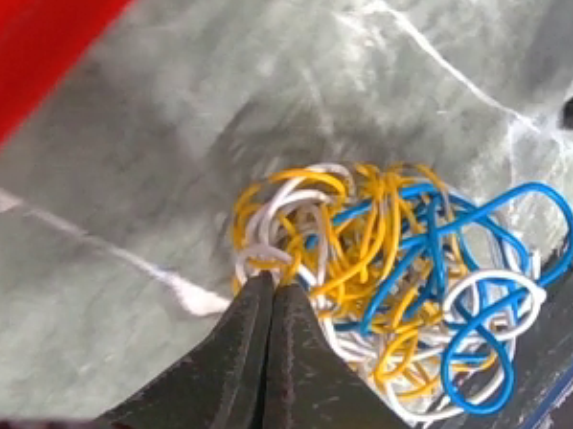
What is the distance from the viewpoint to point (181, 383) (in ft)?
0.302

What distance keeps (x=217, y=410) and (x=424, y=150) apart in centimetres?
12.8

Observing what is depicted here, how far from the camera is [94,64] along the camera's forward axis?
140 mm

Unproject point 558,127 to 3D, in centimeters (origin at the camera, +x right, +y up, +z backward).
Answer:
(8.2, 2.6, -22.3)

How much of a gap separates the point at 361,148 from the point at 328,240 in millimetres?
39

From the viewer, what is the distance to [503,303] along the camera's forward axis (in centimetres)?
16.6

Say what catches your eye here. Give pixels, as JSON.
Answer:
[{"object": "cables", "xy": [395, 280]}]

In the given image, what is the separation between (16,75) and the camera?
95 mm

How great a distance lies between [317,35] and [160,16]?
0.037m

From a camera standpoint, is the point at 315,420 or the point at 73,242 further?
the point at 73,242

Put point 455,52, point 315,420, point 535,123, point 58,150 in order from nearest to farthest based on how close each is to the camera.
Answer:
point 315,420 → point 58,150 → point 455,52 → point 535,123

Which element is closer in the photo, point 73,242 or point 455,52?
point 73,242

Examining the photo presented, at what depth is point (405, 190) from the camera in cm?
15.9

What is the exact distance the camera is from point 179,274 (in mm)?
174

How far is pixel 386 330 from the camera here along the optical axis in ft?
0.525

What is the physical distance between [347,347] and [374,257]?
0.82 inches

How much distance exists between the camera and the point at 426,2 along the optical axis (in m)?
0.174

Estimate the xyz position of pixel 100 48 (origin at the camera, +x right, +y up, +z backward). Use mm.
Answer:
(-34, 31, -139)
